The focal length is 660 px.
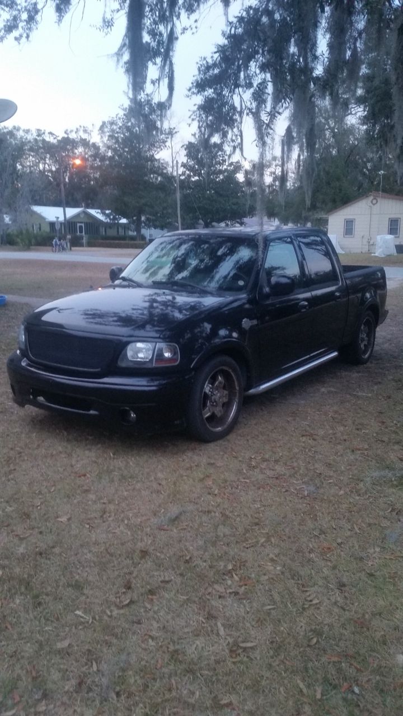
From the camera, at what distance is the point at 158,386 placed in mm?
4797

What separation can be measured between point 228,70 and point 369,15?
157cm

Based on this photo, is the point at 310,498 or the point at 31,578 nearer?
the point at 31,578

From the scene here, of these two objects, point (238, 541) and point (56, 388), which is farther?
point (56, 388)

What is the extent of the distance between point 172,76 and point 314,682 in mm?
5712

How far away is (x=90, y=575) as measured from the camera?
3.45 metres

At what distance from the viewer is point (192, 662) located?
2.82 meters

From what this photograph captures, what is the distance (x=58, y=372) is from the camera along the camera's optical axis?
16.8ft

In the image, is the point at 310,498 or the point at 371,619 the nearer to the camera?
the point at 371,619

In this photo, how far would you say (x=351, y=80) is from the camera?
23.9ft

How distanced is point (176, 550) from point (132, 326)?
6.16 feet

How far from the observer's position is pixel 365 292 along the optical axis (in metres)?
8.08

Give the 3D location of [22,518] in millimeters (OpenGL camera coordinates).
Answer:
(-1104, -990, -4051)

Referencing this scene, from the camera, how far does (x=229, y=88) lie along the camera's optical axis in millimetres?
6723

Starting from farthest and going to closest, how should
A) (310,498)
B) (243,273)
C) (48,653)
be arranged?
(243,273), (310,498), (48,653)

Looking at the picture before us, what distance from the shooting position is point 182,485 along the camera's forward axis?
4.54m

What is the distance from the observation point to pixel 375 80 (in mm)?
8094

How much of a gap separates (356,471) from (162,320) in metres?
1.86

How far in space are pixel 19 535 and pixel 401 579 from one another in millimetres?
2156

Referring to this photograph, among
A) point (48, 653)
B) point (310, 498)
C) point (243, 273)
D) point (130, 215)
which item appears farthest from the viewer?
point (130, 215)

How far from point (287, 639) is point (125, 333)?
8.60 ft

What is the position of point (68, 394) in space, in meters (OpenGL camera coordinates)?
(-1.01, -0.28, -4.98)

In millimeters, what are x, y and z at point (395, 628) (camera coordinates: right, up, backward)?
(907, -1266, -3078)
